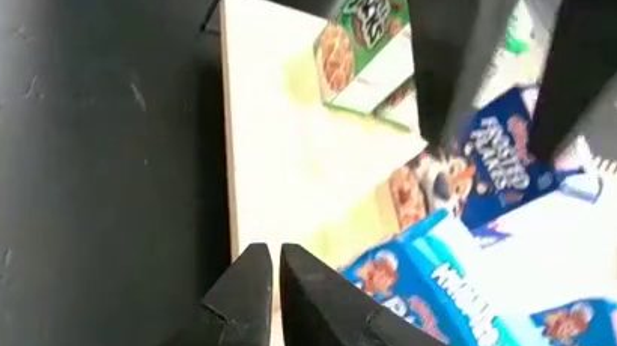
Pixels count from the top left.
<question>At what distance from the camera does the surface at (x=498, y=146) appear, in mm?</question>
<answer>322 millimetres</answer>
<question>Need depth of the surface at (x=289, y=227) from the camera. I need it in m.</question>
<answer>0.327 metres</answer>
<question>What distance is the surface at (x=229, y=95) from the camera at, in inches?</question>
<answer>14.1 inches</answer>
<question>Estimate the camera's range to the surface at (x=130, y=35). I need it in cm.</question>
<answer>39.1 centimetres</answer>
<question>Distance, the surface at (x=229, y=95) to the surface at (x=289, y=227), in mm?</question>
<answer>109 millimetres</answer>
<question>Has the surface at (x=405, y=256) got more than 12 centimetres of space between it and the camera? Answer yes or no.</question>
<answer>yes</answer>
